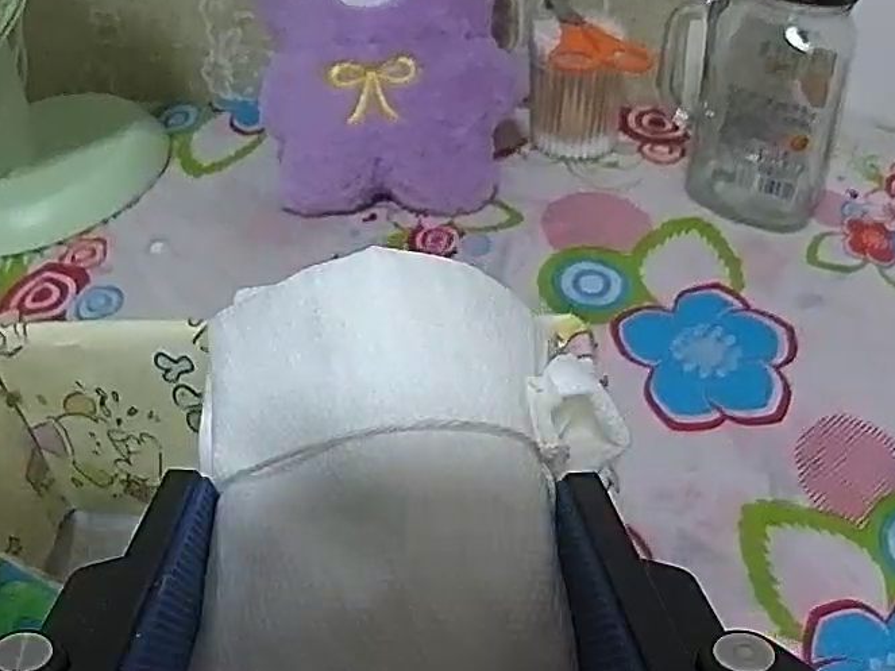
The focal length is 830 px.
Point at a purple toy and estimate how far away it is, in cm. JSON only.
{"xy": [380, 20], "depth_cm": 40.3}
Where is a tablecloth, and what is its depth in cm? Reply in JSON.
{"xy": [859, 438], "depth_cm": 29.8}
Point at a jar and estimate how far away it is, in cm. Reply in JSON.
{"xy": [771, 112], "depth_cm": 36.8}
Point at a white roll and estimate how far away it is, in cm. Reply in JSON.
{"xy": [373, 506], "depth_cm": 10.3}
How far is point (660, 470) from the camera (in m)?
0.300
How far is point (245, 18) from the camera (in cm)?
53.7
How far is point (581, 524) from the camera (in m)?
0.101
